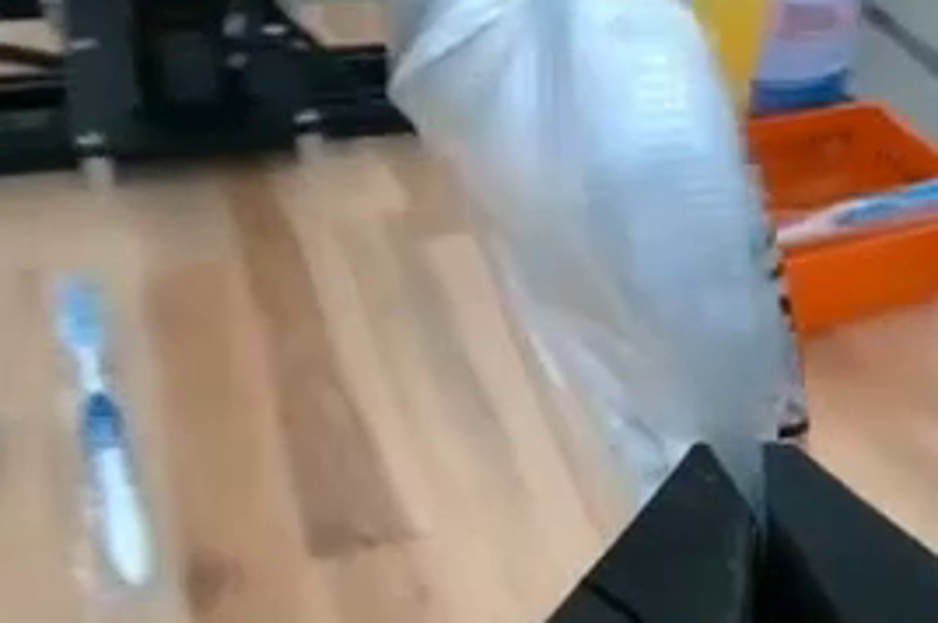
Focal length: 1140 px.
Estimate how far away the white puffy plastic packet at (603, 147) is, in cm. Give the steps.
Real span ≈ 3.0 cm
Edge pixels: (480, 216), (722, 82)
Span in pixels = √((722 − 480)² + (216 − 82)²) = 277 px
Depth = focal length × real span / span in pixels = 1140 × 3.0 / 277 = 12.3 cm
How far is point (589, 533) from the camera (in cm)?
43.8
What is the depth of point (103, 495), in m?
0.42
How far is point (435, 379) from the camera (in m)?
0.49
